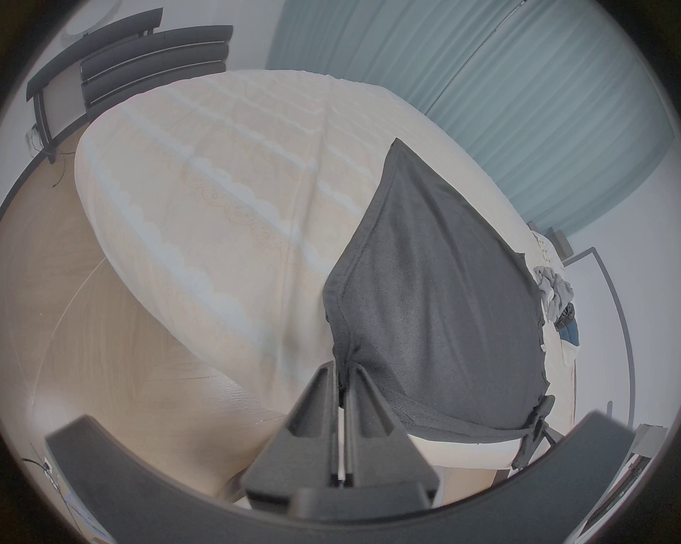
<question>What's the depth of pixel (257, 333) in this frame? A rough figure will do. Answer in a sentence.</question>
<answer>In camera coordinates, pixel (257, 333) has a depth of 11 cm.</answer>
<question>So how far is pixel (259, 305) from pixel (212, 160)? A rough figure will do. Answer in a sentence.</question>
<answer>The direct distance between pixel (259, 305) and pixel (212, 160) works out to 15 cm.</answer>
<question>If I'm looking through this camera, how far away is pixel (441, 164)? A rough figure will do. Answer in a sentence.</question>
<answer>From the viewpoint of this photo, pixel (441, 164) is 42 cm away.</answer>
<question>Which object lies further away from the lens, pixel (470, 398) or pixel (259, 305)? Answer in a sentence.</question>
<answer>Checking pixel (470, 398) against pixel (259, 305), the farther from the camera turns out to be pixel (470, 398).</answer>
<question>the depth at pixel (212, 160)? A rough figure will do. Answer in a sentence.</question>
<answer>Looking through the camera, pixel (212, 160) is about 14 cm away.</answer>
<question>Checking: how far is pixel (356, 312) from my camera right now? A rough figure will do. Answer in a sentence.</question>
<answer>The distance between the lens and pixel (356, 312) is 13 cm.</answer>
<question>What is the depth value of pixel (191, 300)? A rough figure will do. Answer in a sentence.</question>
<answer>Pixel (191, 300) is at a depth of 10 cm.</answer>
<question>Compute the norm of the vector from pixel (441, 164) to pixel (356, 312). A rough figure will do. Answer in a sentence.</question>
<answer>Measured point to point, pixel (441, 164) and pixel (356, 312) are 51 cm apart.</answer>
